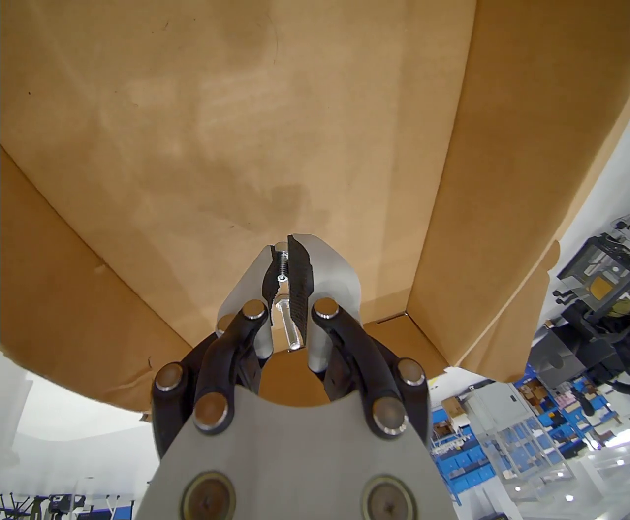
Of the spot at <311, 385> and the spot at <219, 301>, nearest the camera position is the spot at <219, 301>.
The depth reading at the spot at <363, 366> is 0.069 m.
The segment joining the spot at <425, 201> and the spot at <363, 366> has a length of 0.125 m.
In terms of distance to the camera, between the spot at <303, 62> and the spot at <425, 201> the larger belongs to the spot at <425, 201>.
